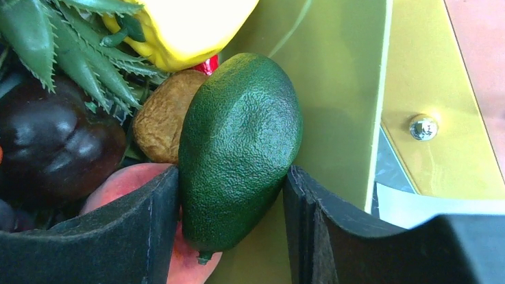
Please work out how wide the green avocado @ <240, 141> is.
Approximately 49mm.

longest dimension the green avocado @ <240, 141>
Approximately 90mm.

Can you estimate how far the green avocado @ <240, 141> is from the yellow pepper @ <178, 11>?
Approximately 75mm.

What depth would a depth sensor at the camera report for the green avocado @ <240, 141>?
Approximately 122mm.

